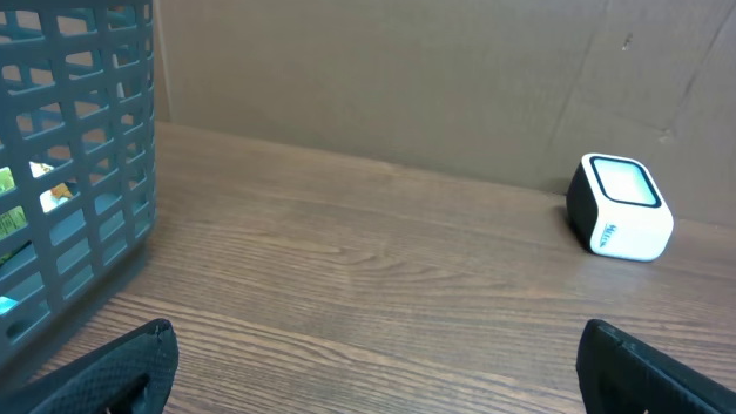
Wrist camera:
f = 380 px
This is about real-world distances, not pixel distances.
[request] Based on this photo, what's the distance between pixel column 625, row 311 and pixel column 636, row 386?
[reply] 38.0 cm
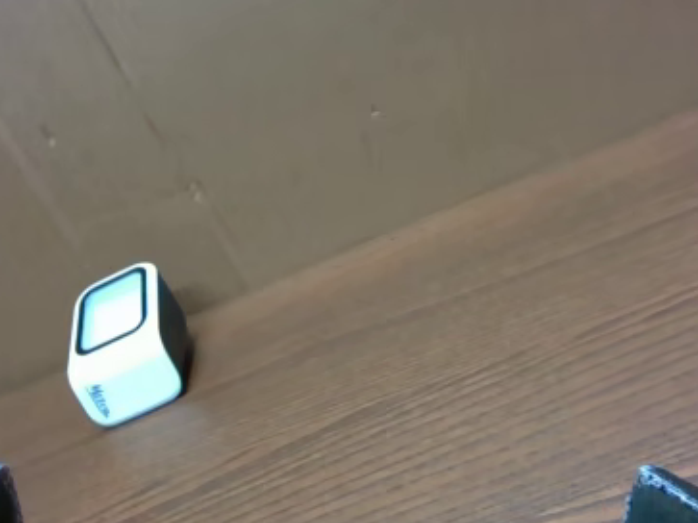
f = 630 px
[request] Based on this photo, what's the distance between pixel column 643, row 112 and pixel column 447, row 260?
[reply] 23.7 cm
